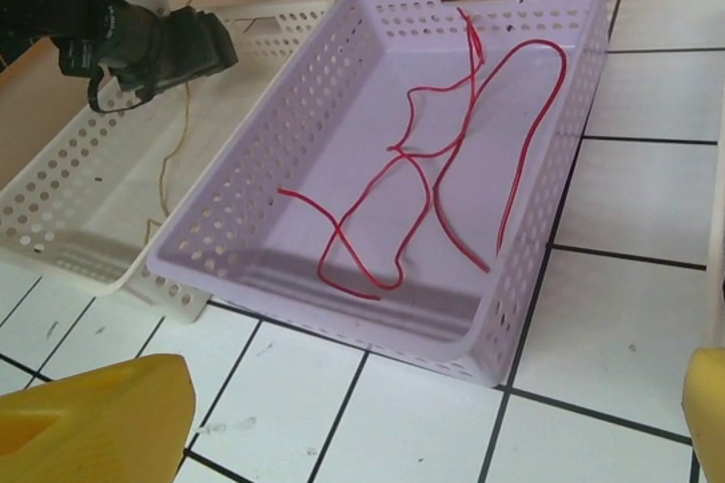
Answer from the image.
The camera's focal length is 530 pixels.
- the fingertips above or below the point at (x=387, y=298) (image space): below
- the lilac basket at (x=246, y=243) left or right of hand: left
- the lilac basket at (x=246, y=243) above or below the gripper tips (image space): above
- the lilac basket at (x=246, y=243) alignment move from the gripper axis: 14.6cm left, then 15.6cm down
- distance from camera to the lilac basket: 41.9cm
